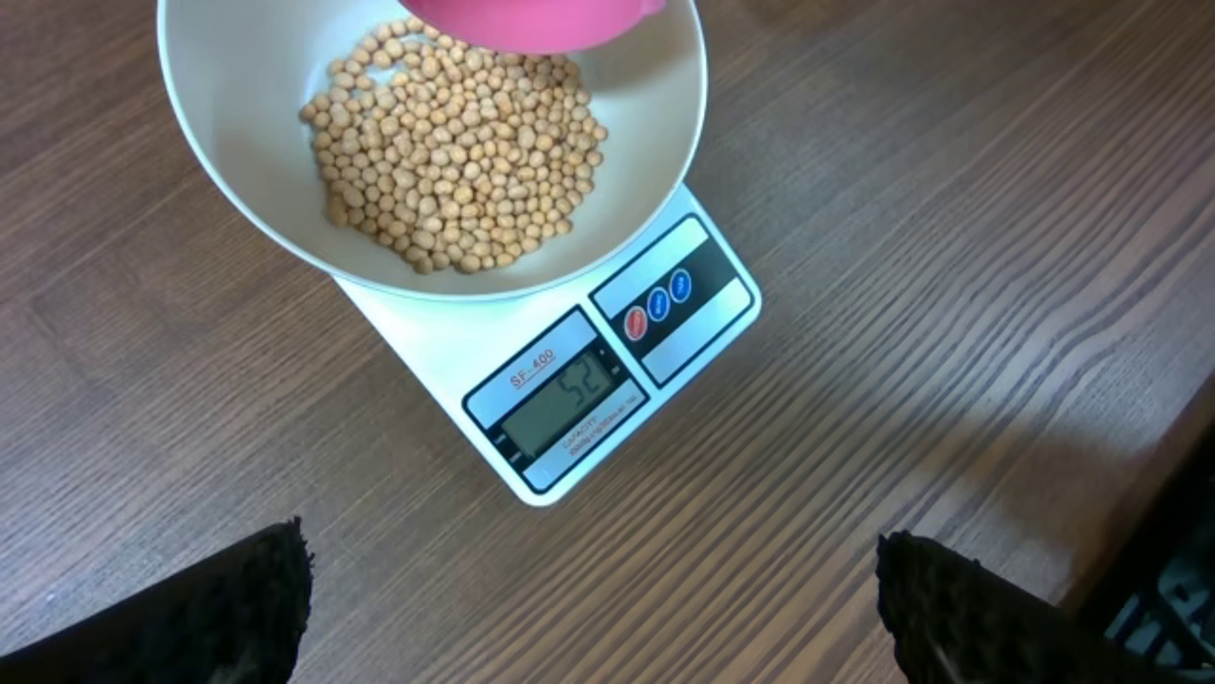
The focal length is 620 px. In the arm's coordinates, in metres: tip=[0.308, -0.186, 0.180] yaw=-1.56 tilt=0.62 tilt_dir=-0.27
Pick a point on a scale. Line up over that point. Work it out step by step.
Scale: at (551, 367)
Going straight down, the gripper lands at: (526, 476)
Gap right in the image ~ 0.010 m
Gap up in the image ~ 0.048 m
Image right, in the arm's axes = (cos(yaw), sin(yaw)) = (cos(-1.56), sin(-1.56)) = (0.011, -1.000)
Image up, in the arm's axes = (-sin(yaw), cos(yaw)) = (1.000, 0.011)
Move = gap right * image right + gap up * image up = 0.010 * (0.011, -1.000) + 0.048 * (1.000, 0.011) = (0.048, -0.009) m
Target = tip + move = (0.308, -0.186) + (0.048, -0.009) = (0.356, -0.195) m
Distance to move = sqrt(0.048**2 + (-0.009)**2) = 0.049 m
Lined up to begin with (within 0.02 m)? 0.049 >= 0.02, so no
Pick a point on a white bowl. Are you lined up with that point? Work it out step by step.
White bowl: at (251, 50)
Going straight down, the gripper lands at: (526, 476)
Gap right in the image ~ -0.101 m
Gap up in the image ~ 0.148 m
Image right, in the arm's axes = (cos(yaw), sin(yaw)) = (cos(-1.56), sin(-1.56)) = (0.011, -1.000)
Image up, in the arm's axes = (-sin(yaw), cos(yaw)) = (1.000, 0.011)
Move = gap right * image right + gap up * image up = -0.101 * (0.011, -1.000) + 0.148 * (1.000, 0.011) = (0.147, 0.103) m
Target = tip + move = (0.308, -0.186) + (0.147, 0.103) = (0.455, -0.083) m
Distance to move = sqrt(0.147**2 + 0.103**2) = 0.179 m
Lined up (within 0.02 m)? 0.179 >= 0.02, so no
